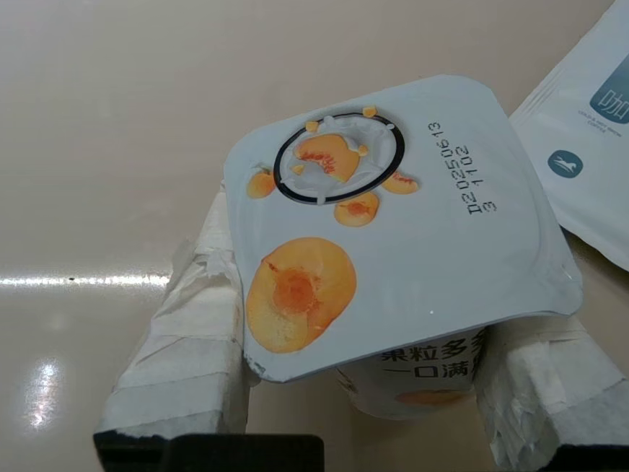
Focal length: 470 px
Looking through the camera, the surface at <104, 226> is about 18.3 centimetres away.
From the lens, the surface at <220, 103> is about 20.3 centimetres away.
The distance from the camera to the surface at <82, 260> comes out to 17.8 centimetres.
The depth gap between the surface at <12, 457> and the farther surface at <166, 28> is 6.8 centimetres.
